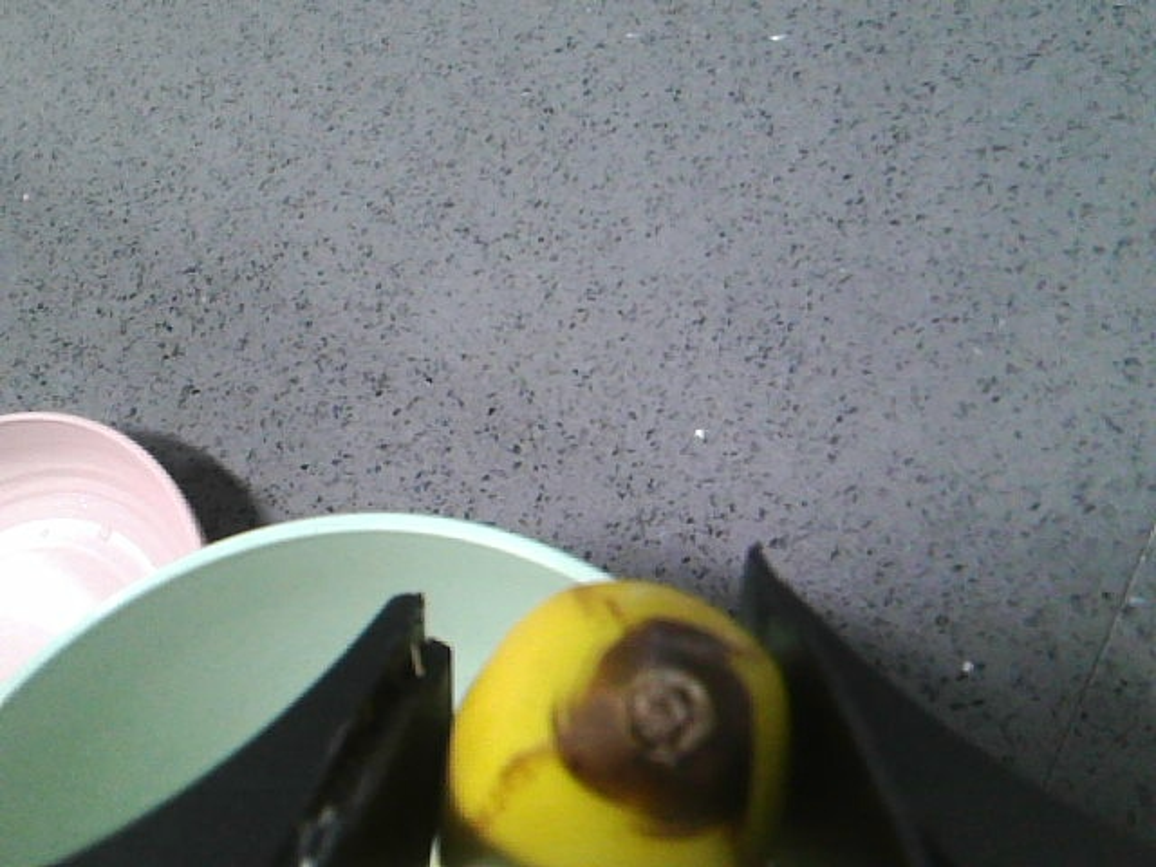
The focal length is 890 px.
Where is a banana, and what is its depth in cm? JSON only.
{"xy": [620, 736], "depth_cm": 7.9}
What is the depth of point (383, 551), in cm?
17.1
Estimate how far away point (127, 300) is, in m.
0.348
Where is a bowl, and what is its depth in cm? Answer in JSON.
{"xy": [183, 669], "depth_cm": 18.5}
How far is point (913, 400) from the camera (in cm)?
24.6
